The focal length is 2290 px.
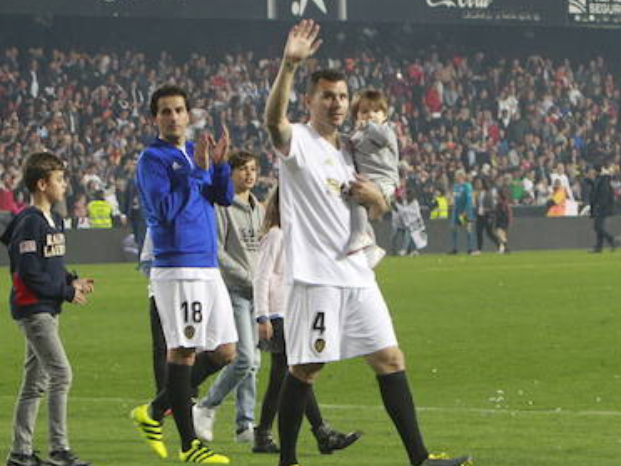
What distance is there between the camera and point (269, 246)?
14.5 meters

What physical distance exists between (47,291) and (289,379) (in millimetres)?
1767

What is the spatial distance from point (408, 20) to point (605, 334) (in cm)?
3550

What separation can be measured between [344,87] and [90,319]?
1704cm

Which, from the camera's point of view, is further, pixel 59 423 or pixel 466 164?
pixel 466 164

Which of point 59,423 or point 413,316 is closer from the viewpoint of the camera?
point 59,423

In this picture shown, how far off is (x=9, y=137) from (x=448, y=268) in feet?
43.3

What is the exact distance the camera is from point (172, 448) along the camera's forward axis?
14356 millimetres

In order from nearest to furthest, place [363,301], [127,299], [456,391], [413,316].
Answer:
[363,301] < [456,391] < [413,316] < [127,299]

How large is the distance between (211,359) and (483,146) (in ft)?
153

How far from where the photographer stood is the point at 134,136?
55086mm

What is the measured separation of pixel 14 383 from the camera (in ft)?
65.0

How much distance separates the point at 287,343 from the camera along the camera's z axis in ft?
39.7

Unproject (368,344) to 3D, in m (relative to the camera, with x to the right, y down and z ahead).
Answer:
(0.30, 0.59, 12.02)

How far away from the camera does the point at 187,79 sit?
57.5 m

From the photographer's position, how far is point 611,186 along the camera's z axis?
54062mm

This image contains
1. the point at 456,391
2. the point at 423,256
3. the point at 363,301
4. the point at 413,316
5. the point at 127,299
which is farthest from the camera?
the point at 423,256

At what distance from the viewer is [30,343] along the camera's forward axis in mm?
13180

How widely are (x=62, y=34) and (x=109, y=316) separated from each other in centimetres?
2894

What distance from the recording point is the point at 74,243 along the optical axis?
49437 mm

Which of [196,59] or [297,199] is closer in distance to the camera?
[297,199]

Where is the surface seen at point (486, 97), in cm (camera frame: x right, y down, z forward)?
(486, -373, 6297)

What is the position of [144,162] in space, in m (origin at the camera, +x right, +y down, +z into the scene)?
(-0.98, -0.41, 13.53)
